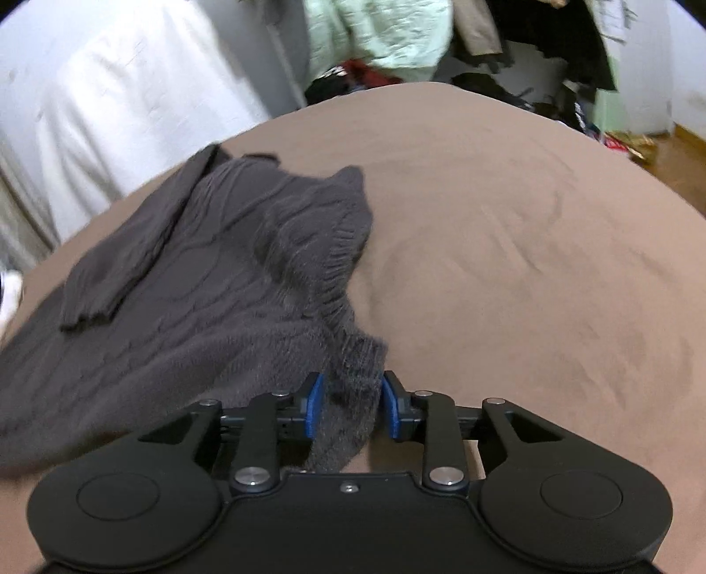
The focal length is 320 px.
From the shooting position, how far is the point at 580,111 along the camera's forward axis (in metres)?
0.884

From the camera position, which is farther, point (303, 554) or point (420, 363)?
point (420, 363)

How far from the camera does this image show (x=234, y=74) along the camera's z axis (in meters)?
0.713

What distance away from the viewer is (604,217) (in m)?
0.165

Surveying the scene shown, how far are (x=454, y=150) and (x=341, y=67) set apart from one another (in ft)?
2.633

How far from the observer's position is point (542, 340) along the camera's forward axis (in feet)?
0.431

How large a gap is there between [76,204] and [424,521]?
1.156 metres

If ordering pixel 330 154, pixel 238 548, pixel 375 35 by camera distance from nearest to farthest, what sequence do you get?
pixel 238 548, pixel 330 154, pixel 375 35

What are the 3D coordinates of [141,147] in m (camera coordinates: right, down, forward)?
(-0.569, -0.441, 0.692)

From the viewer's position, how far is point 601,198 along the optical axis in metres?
0.178

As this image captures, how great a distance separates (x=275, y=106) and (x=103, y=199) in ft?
1.950

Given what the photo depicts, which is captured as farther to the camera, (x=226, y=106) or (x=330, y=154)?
(x=226, y=106)

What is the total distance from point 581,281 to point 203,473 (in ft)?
0.596

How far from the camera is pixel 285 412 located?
91mm

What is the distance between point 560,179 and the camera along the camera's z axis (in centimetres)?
20.3

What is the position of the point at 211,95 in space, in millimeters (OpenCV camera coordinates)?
(-371, -576, 696)

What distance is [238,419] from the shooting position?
0.274ft

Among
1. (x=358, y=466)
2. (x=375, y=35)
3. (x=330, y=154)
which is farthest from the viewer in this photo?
(x=375, y=35)

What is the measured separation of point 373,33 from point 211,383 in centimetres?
101.1

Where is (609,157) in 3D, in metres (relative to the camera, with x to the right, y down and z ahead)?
(0.244, -0.141, 0.211)

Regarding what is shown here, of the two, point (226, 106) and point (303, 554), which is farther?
point (226, 106)

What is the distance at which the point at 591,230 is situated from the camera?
0.162 metres

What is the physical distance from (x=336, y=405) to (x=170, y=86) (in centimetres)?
94.5
